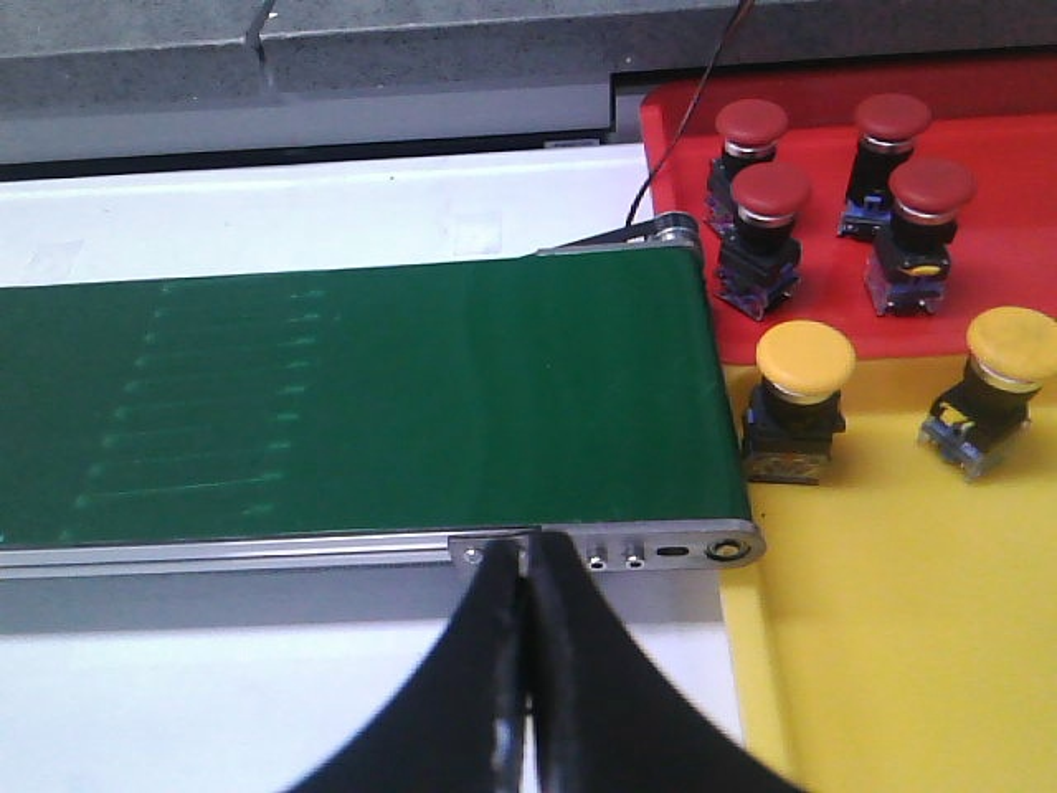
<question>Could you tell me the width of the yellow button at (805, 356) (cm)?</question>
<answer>About 3.7cm across.</answer>
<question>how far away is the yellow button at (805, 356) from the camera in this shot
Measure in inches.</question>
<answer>Maybe 12.7in.</answer>
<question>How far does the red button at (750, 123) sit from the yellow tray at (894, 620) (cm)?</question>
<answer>Around 25.5cm, point to point.</answer>
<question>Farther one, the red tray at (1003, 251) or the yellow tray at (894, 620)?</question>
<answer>The red tray is the more distant one.</answer>
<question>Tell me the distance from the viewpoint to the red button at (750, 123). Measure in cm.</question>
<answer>Around 43.1cm.</answer>
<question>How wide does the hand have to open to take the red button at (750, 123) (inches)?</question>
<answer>About 1.4in, judging by the image.</answer>
